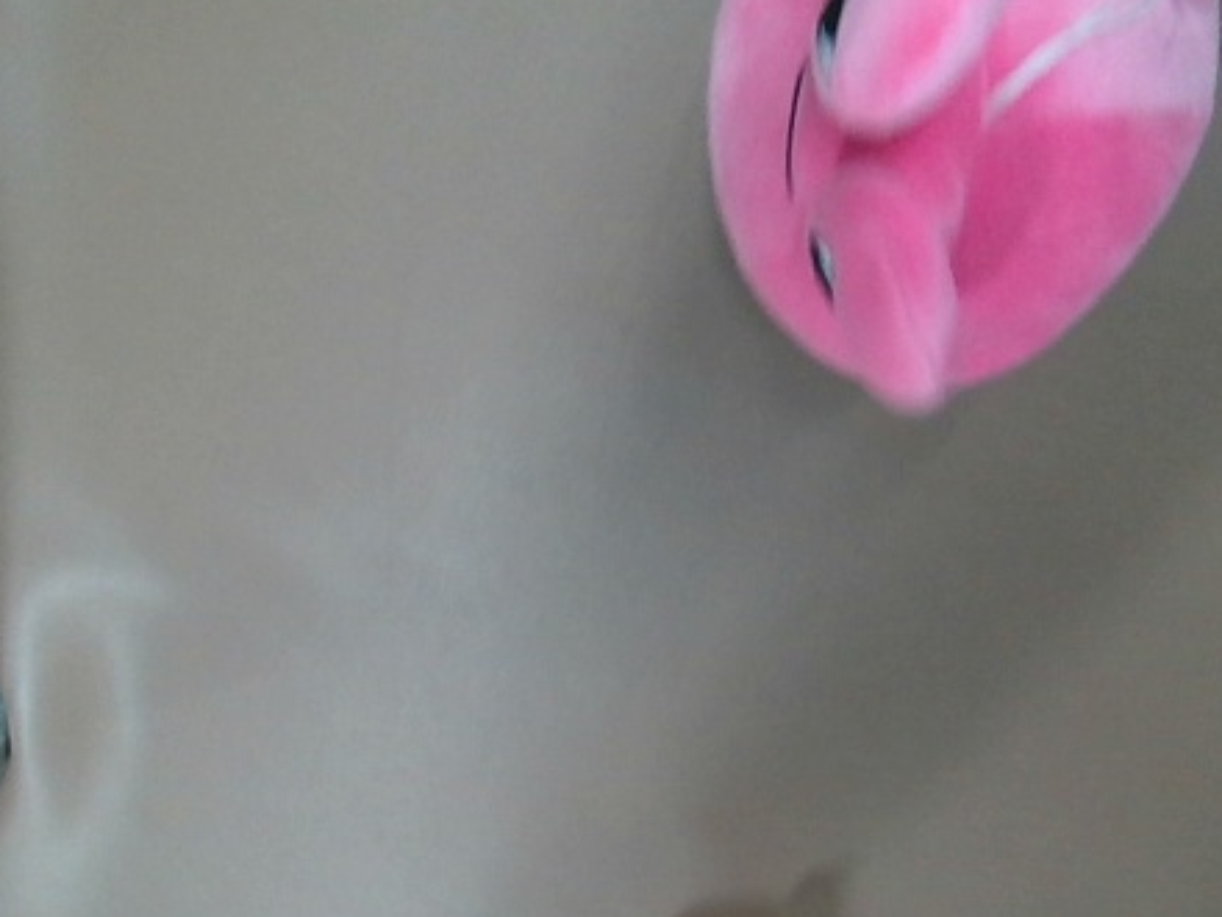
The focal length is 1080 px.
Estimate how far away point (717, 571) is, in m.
0.56
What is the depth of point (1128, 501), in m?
0.49
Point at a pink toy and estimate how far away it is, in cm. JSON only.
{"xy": [965, 157], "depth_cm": 28.0}
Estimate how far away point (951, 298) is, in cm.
28.4
